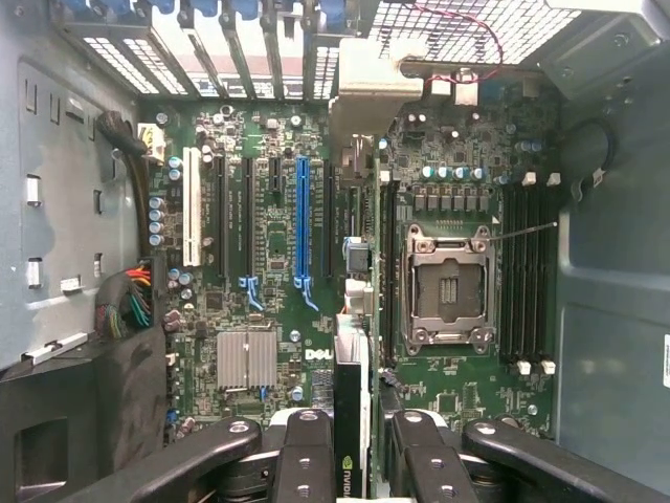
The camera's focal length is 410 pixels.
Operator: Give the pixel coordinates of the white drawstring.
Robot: no white drawstring visible
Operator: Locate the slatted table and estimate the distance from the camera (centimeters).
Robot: not in this picture
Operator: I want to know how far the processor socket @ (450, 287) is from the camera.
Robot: 32.5 cm
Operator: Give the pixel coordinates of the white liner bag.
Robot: no white liner bag in view
